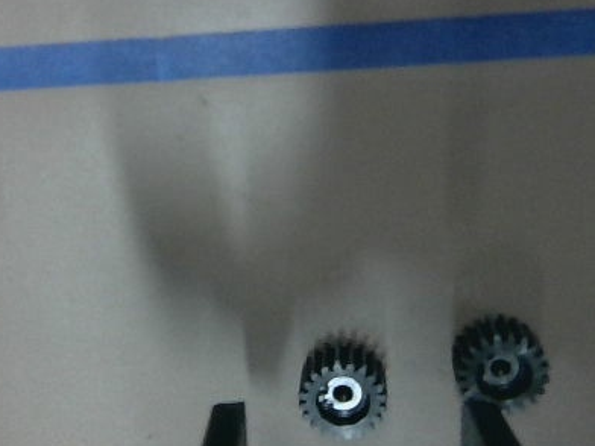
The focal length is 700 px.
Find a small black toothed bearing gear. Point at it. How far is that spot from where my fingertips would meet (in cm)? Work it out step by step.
Where the fingertips would meet: at (352, 441), depth ≈ 16.0 cm
Small black toothed bearing gear: at (343, 375), depth ≈ 18.3 cm
Ahead = object depth - fingertip depth = 18.3 - 16.0 = 2.3 cm
Right of the fingertips ≈ -0.1 cm
Down from the fingertips ≈ -0.9 cm
Distance = √(ahead² + right² + down²) = √(2.3² + (-0.1)² + (-0.9)²) = 2.5 cm
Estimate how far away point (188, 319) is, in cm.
19.2
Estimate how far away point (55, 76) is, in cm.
17.5
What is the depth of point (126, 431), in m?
0.201
